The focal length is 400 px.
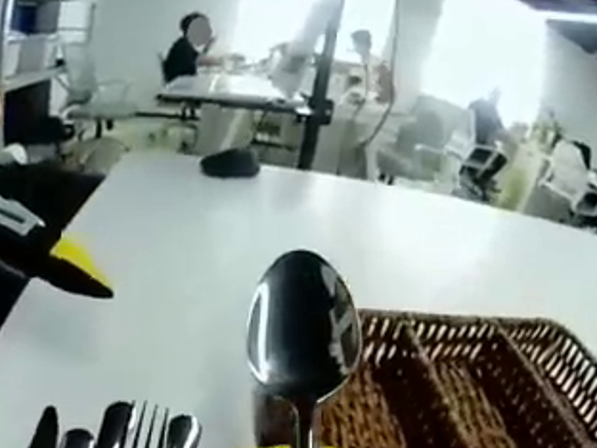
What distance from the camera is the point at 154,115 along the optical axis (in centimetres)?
339.7

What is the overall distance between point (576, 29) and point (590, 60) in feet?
1.331

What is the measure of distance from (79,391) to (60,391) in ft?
0.041

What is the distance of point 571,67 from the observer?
3674 millimetres

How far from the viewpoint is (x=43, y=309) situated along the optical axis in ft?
0.838

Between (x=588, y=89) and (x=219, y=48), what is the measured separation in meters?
4.111

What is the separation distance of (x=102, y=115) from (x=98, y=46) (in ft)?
3.015

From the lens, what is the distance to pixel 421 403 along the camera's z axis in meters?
0.213

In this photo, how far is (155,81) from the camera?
3.285m

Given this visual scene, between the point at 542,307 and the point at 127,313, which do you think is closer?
the point at 127,313

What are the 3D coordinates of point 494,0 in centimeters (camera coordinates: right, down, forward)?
(204.7, -244.1, 348.3)

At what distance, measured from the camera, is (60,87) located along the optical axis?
258.6 cm

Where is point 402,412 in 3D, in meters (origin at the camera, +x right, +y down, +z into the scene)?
(0.066, 0.116, 0.228)

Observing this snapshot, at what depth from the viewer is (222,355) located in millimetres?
262

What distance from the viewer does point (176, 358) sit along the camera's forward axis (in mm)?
248

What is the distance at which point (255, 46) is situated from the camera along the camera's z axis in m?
3.413

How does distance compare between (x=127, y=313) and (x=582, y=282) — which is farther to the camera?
(x=582, y=282)

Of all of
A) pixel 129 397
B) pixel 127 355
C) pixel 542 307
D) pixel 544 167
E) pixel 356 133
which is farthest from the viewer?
pixel 544 167

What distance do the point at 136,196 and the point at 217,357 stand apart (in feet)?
0.946

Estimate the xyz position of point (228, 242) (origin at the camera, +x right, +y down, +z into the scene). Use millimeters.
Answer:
(-71, 18, 411)

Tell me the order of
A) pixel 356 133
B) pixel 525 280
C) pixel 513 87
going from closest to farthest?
pixel 525 280 < pixel 356 133 < pixel 513 87

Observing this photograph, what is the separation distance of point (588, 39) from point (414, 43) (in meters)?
2.305

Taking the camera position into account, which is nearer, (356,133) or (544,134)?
(356,133)
